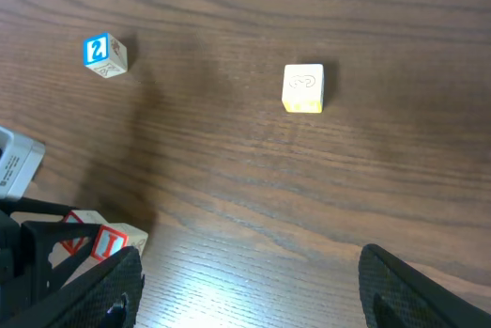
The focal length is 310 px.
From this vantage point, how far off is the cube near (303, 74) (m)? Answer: The depth is 0.237 meters.
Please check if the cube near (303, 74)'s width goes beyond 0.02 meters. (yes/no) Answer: yes
